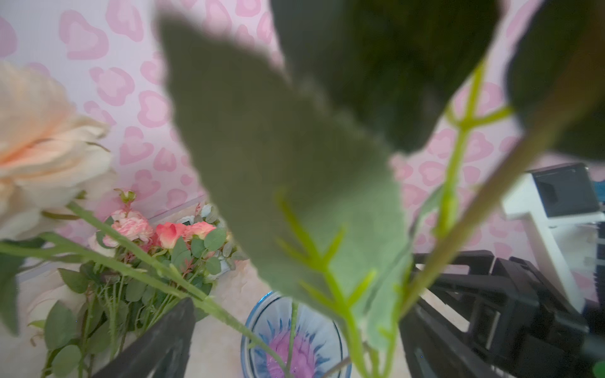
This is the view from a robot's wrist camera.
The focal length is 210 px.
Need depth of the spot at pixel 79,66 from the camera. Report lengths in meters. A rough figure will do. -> 0.35 meters
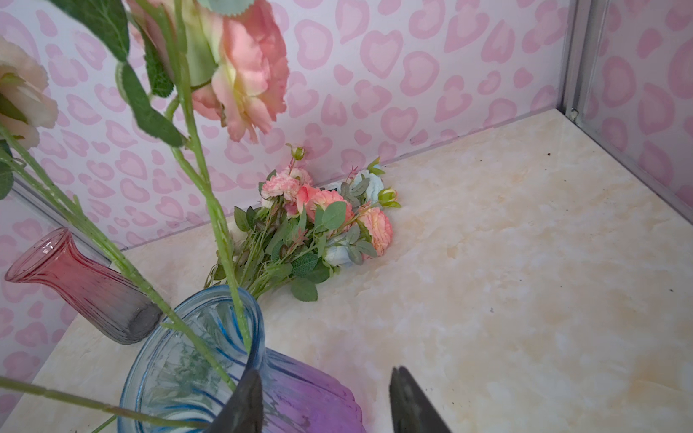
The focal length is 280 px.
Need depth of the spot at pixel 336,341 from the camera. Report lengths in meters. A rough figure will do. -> 0.38 meters
